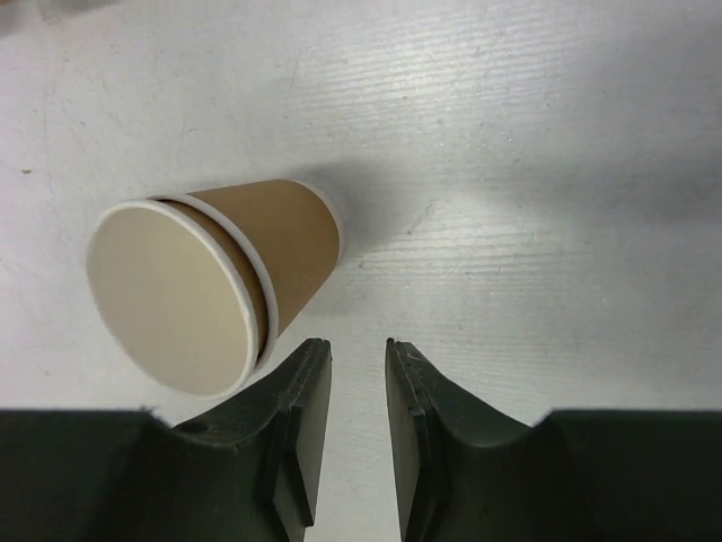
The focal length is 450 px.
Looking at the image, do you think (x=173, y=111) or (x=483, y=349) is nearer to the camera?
(x=483, y=349)

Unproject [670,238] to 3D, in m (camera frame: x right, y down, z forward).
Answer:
(0.133, -0.013, 0.187)

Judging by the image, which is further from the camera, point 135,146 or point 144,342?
point 135,146

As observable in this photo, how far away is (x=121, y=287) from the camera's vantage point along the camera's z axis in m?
0.178

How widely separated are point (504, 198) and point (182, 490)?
0.648 ft

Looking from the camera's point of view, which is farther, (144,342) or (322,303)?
(322,303)

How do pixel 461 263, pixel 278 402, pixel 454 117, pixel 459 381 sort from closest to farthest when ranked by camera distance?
pixel 278 402
pixel 454 117
pixel 461 263
pixel 459 381

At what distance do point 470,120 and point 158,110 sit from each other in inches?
7.62

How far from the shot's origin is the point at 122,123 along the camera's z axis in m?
0.292

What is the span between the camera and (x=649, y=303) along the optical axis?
0.655ft

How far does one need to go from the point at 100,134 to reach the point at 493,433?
345 mm

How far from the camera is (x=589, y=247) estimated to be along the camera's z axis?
20.2 centimetres

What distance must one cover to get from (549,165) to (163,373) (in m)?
0.190

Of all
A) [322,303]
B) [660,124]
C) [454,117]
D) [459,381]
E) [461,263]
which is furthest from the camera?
[322,303]

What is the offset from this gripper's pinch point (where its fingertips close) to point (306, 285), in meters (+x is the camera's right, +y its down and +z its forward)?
(-0.021, -0.012, 0.051)

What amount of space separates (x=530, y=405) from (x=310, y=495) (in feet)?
0.588

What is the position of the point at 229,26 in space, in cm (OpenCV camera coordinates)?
(-6.9, -13.0, 23.5)

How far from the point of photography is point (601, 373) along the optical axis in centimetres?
22.1

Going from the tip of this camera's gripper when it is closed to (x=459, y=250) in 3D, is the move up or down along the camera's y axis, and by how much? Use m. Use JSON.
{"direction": "up", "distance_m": 0.029}

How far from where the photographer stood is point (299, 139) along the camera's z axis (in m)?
0.243

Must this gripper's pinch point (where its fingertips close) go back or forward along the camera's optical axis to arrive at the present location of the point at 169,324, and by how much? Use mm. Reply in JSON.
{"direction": "forward", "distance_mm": 24}

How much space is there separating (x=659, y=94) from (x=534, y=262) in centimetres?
8.4

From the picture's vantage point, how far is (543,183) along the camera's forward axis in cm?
20.0

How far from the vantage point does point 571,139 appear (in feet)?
0.619

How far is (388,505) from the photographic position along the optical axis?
32.4cm

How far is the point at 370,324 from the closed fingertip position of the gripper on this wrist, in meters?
0.121

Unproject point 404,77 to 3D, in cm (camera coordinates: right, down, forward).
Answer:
(2.2, -9.0, 20.8)
